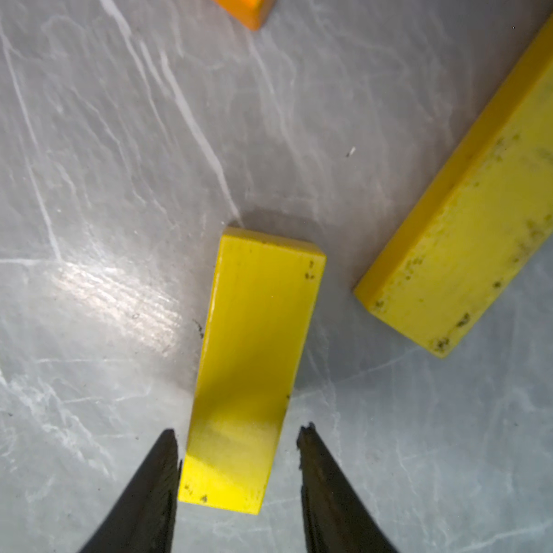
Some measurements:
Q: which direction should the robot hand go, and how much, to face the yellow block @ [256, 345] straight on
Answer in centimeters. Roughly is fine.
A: Right by 0 cm, up by 3 cm
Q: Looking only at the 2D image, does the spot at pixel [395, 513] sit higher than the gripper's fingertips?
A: No
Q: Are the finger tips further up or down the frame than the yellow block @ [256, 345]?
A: Down
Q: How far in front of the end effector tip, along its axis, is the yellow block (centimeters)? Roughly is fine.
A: About 1 cm
